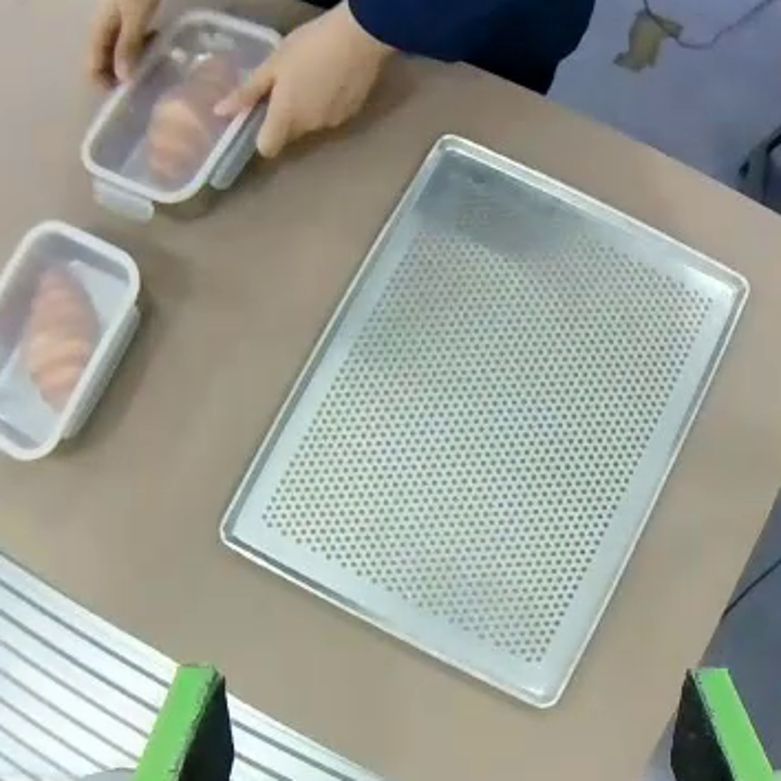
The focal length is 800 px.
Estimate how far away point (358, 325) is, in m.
0.665
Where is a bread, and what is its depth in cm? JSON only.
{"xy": [60, 338], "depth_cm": 63.8}
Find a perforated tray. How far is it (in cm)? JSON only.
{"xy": [457, 473], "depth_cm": 65.0}
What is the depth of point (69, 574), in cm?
63.6
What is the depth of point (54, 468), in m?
0.649
